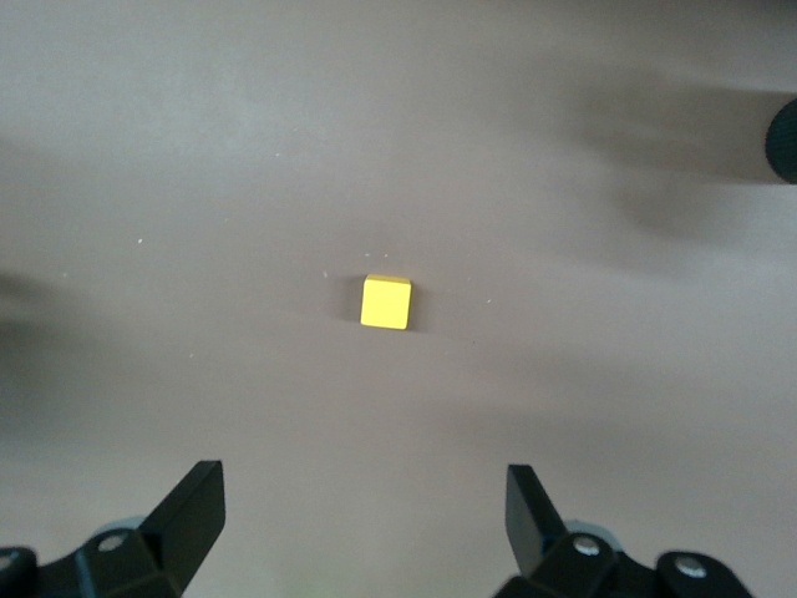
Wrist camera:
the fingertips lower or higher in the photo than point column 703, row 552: higher
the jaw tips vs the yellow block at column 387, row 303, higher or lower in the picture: lower
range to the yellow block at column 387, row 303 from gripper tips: 35.5 centimeters
